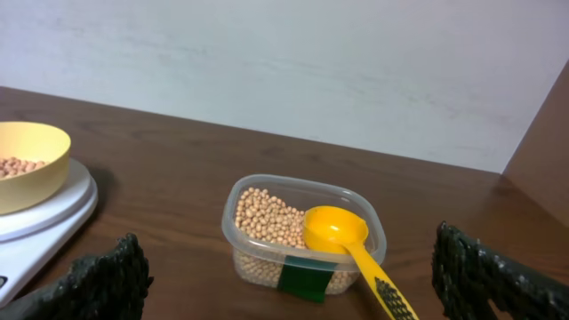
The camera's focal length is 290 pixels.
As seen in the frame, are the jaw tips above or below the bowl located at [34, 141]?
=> Below.
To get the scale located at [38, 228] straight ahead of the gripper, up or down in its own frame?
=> Down.
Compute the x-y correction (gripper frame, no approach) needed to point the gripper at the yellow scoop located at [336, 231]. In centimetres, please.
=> 5.4 cm to the right, 11.7 cm down.
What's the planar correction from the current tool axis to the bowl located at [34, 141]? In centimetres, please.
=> 27.7 cm to the left, 4.4 cm down.
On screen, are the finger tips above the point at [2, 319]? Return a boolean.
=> True.
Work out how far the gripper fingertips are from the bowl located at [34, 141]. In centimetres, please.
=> 35.8 cm.
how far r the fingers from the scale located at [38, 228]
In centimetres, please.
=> 28.7 cm.
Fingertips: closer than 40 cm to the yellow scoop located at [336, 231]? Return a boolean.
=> True
